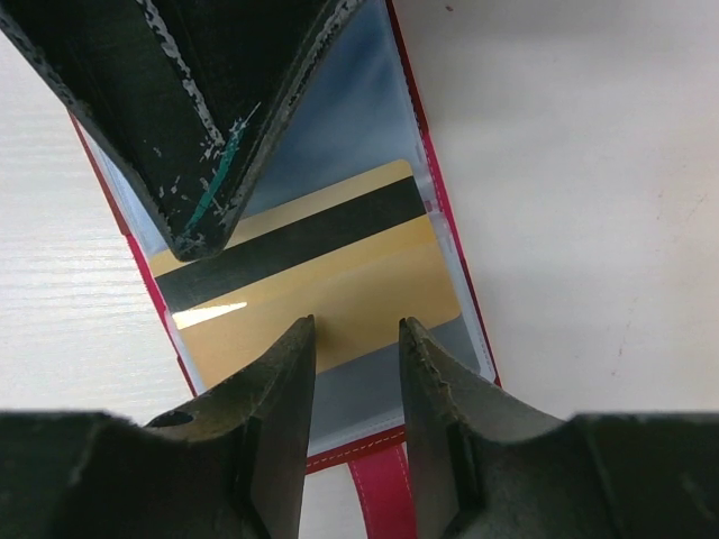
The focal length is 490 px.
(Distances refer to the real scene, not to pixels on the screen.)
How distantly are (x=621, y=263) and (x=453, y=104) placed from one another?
85 mm

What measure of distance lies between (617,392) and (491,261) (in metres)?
0.075

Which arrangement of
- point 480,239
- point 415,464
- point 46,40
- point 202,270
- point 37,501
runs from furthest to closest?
point 480,239 > point 202,270 > point 415,464 > point 46,40 > point 37,501

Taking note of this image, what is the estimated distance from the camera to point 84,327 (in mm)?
161

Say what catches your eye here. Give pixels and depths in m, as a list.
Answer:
- table (618, 170): 0.169 m

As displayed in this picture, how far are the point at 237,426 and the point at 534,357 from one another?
139 mm

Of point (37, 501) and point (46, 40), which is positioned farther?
point (46, 40)

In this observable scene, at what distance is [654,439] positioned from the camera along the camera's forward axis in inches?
1.29

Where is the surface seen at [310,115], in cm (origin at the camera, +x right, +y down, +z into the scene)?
(-1.5, -4.7, 14.7)

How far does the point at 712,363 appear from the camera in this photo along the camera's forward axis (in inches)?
7.40

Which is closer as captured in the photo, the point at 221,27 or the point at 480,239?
the point at 221,27

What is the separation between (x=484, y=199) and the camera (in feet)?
0.546

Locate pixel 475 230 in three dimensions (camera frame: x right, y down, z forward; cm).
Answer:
(4.0, -1.3, 16.8)

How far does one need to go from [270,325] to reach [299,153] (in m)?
0.054

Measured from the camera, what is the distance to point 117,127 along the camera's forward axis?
0.099 meters

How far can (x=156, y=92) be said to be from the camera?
0.314ft

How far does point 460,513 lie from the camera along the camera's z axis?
0.061m

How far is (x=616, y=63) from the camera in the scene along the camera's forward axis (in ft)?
0.532
